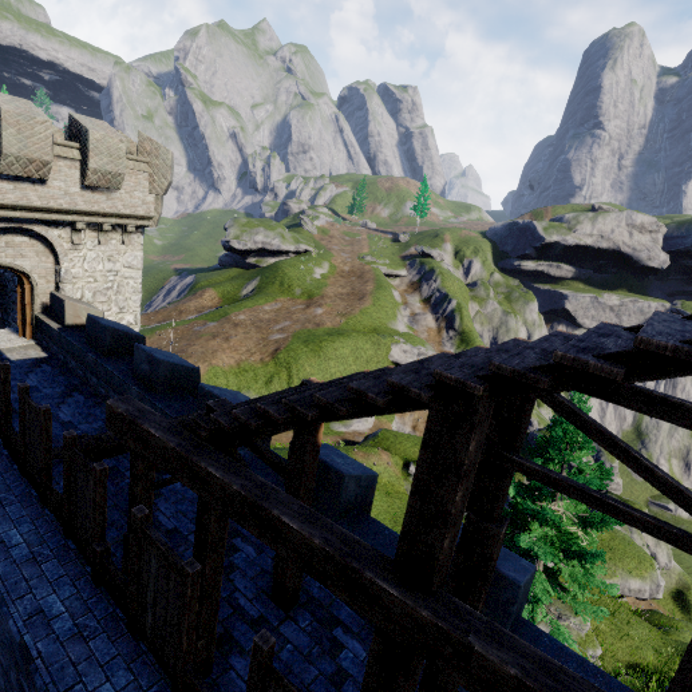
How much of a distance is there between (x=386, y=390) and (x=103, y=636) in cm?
482

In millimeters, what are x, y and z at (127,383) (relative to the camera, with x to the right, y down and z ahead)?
(-5788, 966, 11375)

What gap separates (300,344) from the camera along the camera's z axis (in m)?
40.5

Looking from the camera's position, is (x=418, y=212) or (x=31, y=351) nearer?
(x=31, y=351)

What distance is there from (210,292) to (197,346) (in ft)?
60.9

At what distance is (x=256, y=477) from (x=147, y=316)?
53.7 metres

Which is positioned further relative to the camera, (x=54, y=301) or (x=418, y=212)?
(x=418, y=212)

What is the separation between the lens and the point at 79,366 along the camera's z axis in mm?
13259

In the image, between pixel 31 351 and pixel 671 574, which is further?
pixel 671 574

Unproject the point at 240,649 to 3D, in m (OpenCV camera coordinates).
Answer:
(-1.54, 4.38, 6.43)

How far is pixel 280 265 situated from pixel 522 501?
46278 mm

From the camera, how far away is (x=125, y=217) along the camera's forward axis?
16406 millimetres

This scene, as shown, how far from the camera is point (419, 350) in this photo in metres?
43.5

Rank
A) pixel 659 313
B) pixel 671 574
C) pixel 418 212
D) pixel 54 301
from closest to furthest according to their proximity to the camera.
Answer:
pixel 659 313, pixel 54 301, pixel 671 574, pixel 418 212

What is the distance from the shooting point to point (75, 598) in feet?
18.4

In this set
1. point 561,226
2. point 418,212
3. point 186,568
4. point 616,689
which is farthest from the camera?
point 418,212

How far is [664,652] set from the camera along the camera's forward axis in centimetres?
2098

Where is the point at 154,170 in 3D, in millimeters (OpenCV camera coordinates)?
(-7618, -6994, 16641)

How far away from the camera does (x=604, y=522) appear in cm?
1569

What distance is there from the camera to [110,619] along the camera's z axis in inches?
215

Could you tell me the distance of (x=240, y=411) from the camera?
14.2 feet

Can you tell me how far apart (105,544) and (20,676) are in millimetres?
1512

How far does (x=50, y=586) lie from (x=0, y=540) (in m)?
1.27
